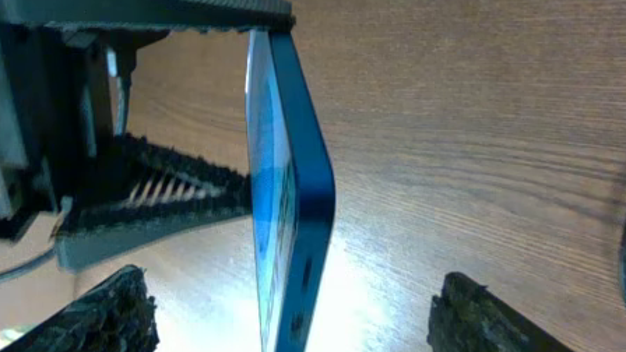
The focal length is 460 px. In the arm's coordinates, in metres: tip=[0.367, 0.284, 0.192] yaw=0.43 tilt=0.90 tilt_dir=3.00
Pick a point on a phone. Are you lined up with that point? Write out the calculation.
Phone: pixel (292, 176)
Going straight down, the gripper lands at: (295, 292)
Error right in the picture ~ 0.009 m
Error up in the picture ~ 0.025 m
Picture right, in the arm's axes = (cos(yaw), sin(yaw)) = (cos(0.43), sin(0.43)) = (0.909, 0.417)
Picture up, in the arm's axes = (-sin(yaw), cos(yaw)) = (-0.417, 0.909)
Move = error right * picture right + error up * picture up = 0.009 * (0.909, 0.417) + 0.025 * (-0.417, 0.909) = (-0.002, 0.026) m
Goal = tip + move = (0.367, 0.284) + (-0.002, 0.026) = (0.365, 0.310) m
Distance to move = sqrt((-0.002)**2 + 0.026**2) = 0.026 m
Lined up (within 0.02 m)? 0.026 >= 0.02, so no
